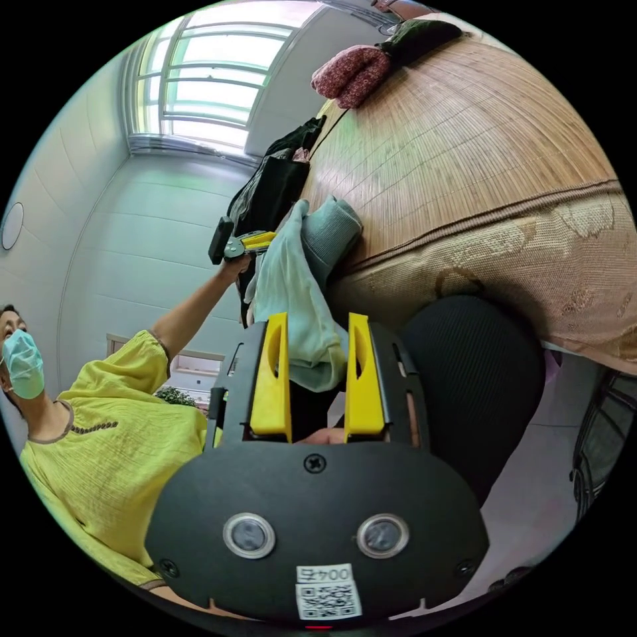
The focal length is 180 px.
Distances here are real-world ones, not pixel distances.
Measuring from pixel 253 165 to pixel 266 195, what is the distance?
2.413 m

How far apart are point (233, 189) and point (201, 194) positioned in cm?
50.4

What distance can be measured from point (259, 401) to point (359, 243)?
0.240 meters

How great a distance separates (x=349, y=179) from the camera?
11.96 inches

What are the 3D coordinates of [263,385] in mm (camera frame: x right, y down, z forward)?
(-22, 27, 74)

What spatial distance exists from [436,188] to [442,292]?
0.110 m

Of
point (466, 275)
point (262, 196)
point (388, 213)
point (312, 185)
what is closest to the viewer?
point (466, 275)

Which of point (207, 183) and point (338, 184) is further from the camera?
point (207, 183)

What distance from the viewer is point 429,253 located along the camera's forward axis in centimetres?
14.0

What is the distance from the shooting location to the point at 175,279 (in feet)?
6.135

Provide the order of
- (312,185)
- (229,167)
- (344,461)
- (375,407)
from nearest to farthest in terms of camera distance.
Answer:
1. (344,461)
2. (375,407)
3. (312,185)
4. (229,167)

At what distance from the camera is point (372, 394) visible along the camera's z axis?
0.229ft

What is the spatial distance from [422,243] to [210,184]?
10.678 feet

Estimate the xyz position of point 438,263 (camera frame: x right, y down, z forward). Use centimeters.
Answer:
(10.5, -5.0, 13.5)

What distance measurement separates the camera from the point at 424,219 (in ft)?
0.489

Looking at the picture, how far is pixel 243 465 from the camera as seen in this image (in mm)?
43

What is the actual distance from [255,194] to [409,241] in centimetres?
92.3

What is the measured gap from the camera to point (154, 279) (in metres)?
1.732

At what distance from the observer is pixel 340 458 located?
45 millimetres

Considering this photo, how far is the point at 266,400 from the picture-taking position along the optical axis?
6.8cm

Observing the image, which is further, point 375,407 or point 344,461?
point 375,407

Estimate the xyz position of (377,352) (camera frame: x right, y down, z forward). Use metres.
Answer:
(0.030, 0.015, 0.087)

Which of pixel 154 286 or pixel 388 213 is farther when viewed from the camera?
pixel 154 286
